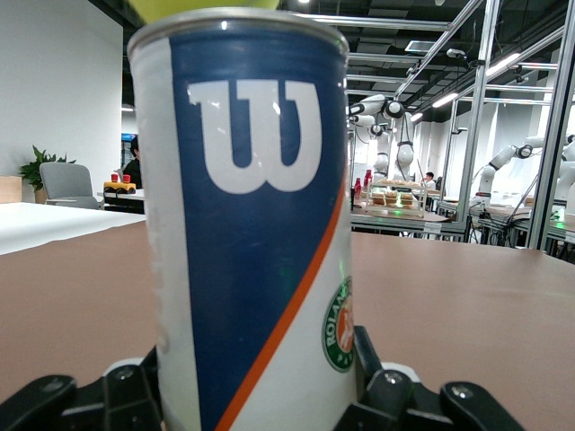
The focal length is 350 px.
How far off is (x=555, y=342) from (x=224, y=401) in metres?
0.478

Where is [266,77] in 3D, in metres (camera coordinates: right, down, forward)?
(-0.006, -0.034, 0.083)

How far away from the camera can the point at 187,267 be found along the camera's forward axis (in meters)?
0.089

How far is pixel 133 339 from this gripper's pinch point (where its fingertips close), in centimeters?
23.9

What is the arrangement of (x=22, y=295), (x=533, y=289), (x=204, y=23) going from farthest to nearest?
1. (x=533, y=289)
2. (x=22, y=295)
3. (x=204, y=23)

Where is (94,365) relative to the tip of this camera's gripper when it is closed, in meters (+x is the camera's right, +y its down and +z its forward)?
(-0.159, 0.064, 0.134)

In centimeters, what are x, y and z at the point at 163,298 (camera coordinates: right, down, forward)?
(-3.5, 2.2, 9.5)

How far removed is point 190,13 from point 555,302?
0.691 metres

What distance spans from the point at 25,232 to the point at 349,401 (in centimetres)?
91.6

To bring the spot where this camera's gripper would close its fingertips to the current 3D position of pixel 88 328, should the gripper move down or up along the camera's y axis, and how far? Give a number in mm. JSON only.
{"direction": "down", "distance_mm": 51}

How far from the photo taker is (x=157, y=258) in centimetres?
9.5

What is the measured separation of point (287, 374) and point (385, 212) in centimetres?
191.0

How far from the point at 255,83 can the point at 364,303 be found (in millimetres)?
452

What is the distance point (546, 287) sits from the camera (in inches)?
25.41

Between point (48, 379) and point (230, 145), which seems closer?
point (230, 145)

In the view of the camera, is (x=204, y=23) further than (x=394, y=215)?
No

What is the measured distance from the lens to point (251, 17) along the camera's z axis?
0.081 meters

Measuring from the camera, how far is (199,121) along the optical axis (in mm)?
83

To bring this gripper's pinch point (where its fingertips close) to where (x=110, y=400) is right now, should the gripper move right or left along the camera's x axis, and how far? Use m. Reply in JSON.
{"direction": "left", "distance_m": 0.043}

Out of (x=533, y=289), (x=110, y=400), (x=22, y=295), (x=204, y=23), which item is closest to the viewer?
(x=204, y=23)

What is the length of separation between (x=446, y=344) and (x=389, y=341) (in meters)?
0.066

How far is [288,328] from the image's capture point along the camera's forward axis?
90mm

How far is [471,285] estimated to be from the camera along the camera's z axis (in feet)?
2.034

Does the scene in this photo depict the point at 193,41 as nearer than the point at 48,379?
Yes

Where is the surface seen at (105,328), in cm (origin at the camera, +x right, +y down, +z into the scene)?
(-19.4, 11.4, 36.3)

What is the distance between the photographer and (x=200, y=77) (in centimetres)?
8.2

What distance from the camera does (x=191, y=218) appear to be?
0.087 metres
